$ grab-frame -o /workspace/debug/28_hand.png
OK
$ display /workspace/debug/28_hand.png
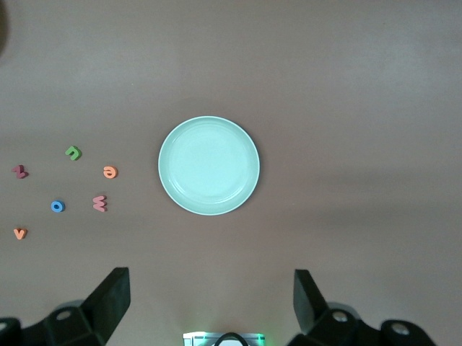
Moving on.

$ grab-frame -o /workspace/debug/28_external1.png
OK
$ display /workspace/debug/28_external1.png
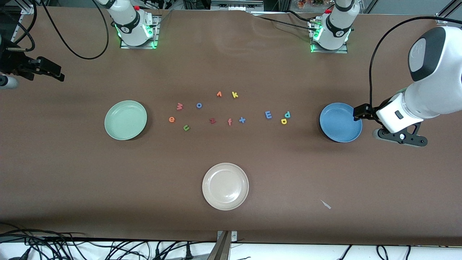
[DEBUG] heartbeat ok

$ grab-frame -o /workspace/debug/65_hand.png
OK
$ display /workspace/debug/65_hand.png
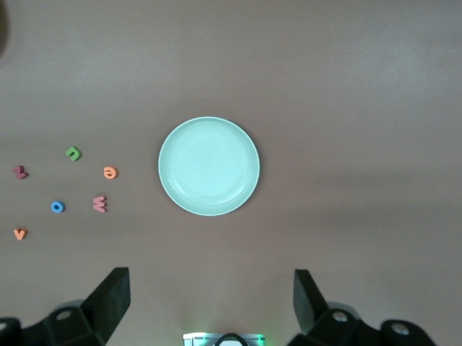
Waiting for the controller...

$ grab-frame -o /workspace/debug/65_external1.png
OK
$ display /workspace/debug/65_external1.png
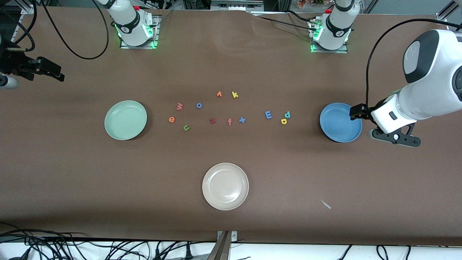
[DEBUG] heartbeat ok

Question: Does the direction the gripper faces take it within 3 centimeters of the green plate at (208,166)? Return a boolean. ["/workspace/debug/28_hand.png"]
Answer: false

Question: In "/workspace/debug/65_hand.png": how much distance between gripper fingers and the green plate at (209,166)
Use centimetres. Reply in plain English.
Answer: Distance from the fingertips to the green plate at (209,166): 40.8 centimeters.

